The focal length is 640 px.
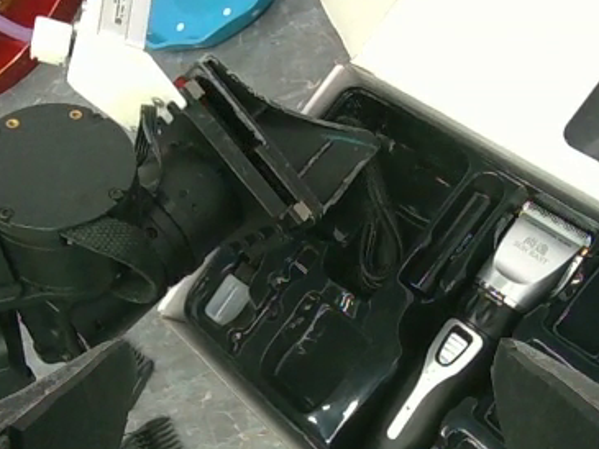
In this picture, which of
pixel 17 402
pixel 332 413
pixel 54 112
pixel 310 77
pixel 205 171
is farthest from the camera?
pixel 310 77

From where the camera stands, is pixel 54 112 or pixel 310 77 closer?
pixel 54 112

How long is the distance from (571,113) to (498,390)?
244 millimetres

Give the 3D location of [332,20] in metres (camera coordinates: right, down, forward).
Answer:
(0.020, -0.124, 0.398)

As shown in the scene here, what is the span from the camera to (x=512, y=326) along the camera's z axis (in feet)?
1.117

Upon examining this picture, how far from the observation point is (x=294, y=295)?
1.304 feet

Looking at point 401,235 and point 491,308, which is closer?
point 491,308

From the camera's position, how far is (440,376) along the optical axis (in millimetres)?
342

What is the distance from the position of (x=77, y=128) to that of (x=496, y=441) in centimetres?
25.6

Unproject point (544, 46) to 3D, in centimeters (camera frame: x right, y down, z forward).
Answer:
(13.8, -10.0, 36.4)

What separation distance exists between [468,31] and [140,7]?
0.628 ft

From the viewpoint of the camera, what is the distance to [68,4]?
0.658 meters

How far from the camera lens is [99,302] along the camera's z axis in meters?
0.274

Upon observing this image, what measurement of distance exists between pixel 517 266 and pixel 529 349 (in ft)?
0.746

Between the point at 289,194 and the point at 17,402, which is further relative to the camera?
the point at 289,194

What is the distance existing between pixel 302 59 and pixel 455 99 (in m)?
0.176

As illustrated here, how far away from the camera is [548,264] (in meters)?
0.342

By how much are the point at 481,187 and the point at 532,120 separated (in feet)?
0.150

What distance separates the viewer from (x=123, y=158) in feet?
0.789

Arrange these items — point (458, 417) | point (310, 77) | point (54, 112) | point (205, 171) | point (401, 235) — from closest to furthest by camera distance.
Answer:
point (54, 112) → point (205, 171) → point (458, 417) → point (401, 235) → point (310, 77)

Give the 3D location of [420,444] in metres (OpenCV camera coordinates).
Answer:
(0.067, 0.122, 0.344)

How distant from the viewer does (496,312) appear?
13.43 inches

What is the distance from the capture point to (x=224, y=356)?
403 mm
